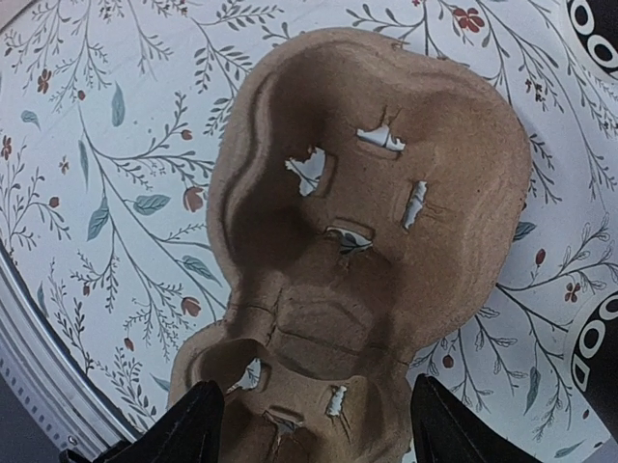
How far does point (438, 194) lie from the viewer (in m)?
0.123

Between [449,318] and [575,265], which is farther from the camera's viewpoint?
[575,265]

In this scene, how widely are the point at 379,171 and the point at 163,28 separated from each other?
0.140 meters

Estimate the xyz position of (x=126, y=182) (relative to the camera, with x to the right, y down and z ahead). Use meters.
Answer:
(-0.100, -0.025, 0.159)

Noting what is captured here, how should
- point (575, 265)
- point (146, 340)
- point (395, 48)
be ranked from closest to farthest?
point (395, 48) < point (575, 265) < point (146, 340)

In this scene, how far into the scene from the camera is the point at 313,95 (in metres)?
0.118

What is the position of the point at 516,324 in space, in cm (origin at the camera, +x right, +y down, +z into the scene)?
(10.6, 4.9, 14.3)

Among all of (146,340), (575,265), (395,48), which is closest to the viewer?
(395,48)

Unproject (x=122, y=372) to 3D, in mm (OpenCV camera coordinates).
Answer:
(-123, 93, 176)

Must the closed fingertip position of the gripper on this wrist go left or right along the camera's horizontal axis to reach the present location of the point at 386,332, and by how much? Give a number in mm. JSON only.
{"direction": "right", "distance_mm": 26}

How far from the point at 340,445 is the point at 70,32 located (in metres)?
0.298

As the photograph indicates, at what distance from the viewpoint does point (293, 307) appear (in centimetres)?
10.9

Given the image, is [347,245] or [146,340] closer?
[347,245]

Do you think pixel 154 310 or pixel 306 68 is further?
pixel 154 310

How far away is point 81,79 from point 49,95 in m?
0.033

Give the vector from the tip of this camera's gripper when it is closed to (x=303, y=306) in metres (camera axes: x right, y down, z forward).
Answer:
(-0.004, -0.026, 0.016)

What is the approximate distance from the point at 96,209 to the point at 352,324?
156 mm

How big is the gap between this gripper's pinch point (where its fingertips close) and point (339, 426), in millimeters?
72

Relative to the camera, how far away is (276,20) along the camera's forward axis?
139mm

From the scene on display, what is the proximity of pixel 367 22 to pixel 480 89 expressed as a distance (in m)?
0.073

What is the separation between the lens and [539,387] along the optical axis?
0.145 m

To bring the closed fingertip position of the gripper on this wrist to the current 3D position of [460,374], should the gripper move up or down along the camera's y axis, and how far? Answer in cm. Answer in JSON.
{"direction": "down", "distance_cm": 2.4}

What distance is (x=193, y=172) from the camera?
0.153 m

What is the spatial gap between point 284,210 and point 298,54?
6.3cm

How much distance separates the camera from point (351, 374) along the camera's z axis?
0.112m

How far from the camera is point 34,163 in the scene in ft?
0.547

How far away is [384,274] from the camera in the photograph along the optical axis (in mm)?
135
